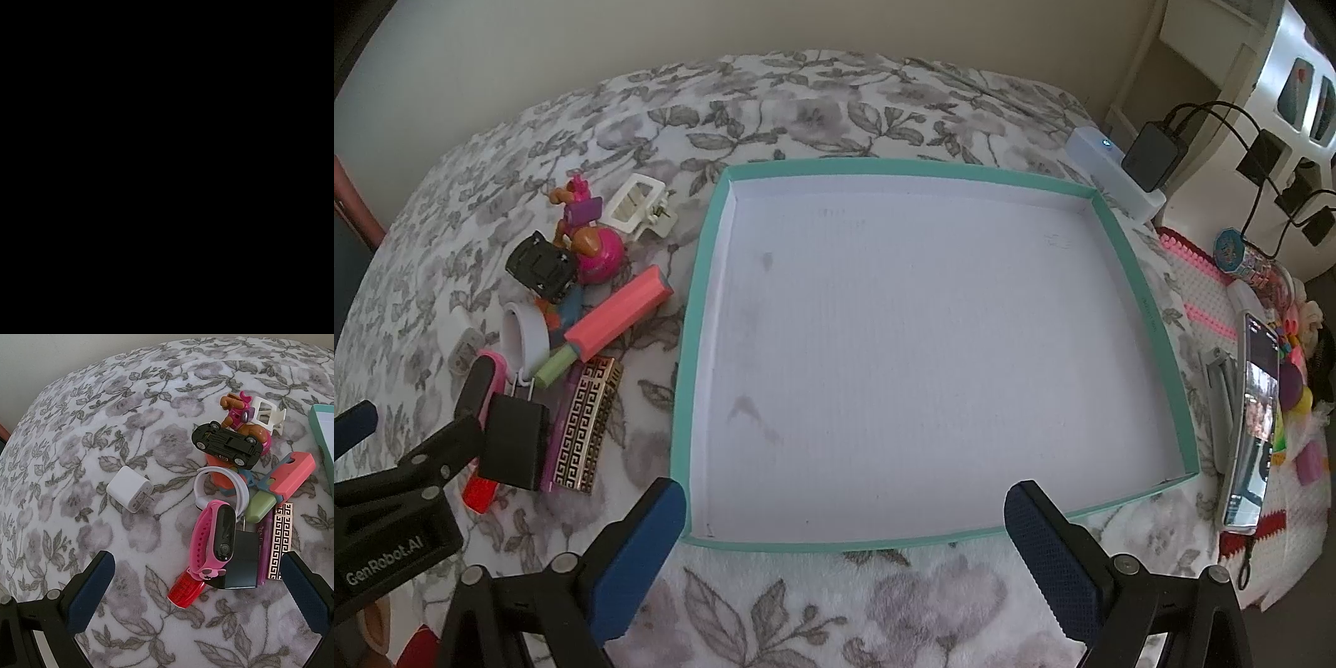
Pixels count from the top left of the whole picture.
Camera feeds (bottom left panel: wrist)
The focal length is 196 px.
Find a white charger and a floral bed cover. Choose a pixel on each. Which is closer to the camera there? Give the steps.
White charger: pixel (130, 487), depth: about 21.5 cm
Floral bed cover: pixel (76, 475), depth: about 27.7 cm
Compare the depths: 21.5 < 27.7
Answer: white charger
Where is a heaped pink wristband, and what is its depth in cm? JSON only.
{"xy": [213, 536], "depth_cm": 13.9}
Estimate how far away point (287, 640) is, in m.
0.14
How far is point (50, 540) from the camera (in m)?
0.24
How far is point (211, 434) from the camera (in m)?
0.20
